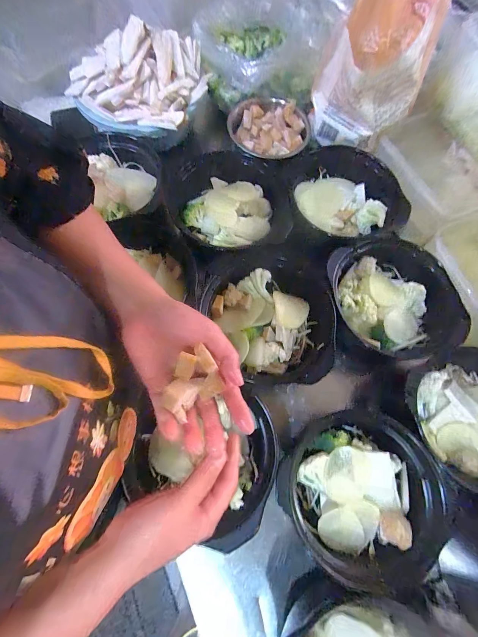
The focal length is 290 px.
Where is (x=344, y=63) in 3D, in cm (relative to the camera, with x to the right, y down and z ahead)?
(13.8, -33.4, 38.2)

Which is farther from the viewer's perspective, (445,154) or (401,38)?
(445,154)

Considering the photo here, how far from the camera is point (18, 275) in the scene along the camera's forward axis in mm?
176

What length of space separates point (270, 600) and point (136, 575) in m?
0.239

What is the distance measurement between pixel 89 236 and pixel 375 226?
408mm

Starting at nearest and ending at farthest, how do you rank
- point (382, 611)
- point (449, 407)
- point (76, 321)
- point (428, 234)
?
point (76, 321), point (382, 611), point (449, 407), point (428, 234)

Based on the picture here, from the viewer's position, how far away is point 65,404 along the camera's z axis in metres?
0.184

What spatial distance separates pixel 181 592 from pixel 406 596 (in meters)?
0.950

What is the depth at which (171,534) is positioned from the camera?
0.731 ft

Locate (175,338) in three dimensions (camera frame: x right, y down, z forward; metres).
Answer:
(-0.055, 0.017, 0.250)

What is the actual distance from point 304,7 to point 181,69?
0.257 metres

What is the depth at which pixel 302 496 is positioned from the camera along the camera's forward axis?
383 millimetres

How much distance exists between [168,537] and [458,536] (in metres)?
0.353

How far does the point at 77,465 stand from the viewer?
0.635 ft

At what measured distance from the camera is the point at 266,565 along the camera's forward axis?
1.208 feet

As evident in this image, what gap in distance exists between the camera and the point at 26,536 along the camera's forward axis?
0.534 ft

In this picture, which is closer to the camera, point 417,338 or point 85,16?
point 417,338

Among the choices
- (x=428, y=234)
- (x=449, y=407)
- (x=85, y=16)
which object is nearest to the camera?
(x=449, y=407)

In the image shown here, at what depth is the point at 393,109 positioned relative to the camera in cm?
42.1

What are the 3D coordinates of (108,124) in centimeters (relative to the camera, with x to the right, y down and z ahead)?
(-21.5, -32.0, 48.2)

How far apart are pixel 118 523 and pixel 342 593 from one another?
28.4cm

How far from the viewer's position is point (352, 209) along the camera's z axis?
49.0 cm
